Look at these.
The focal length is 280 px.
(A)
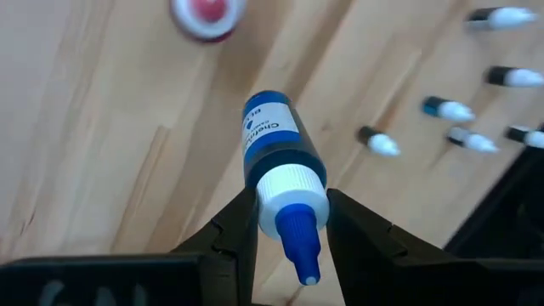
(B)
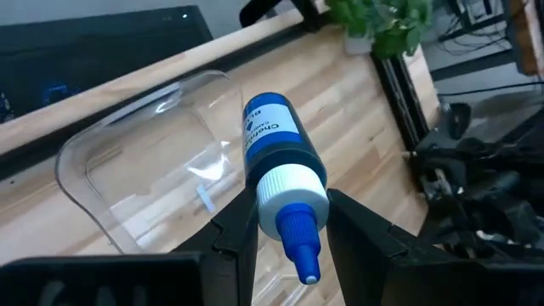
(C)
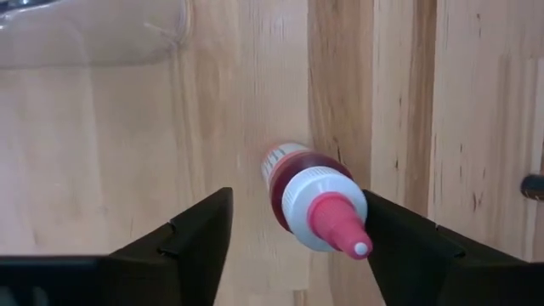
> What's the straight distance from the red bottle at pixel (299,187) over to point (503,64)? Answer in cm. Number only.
20
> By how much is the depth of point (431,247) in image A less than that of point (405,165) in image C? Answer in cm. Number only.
13
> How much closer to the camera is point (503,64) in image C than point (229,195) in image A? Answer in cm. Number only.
7
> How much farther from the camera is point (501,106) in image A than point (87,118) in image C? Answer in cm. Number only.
16
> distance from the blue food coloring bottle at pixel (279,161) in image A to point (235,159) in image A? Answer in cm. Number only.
15
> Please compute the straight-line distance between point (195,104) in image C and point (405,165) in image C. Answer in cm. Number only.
15
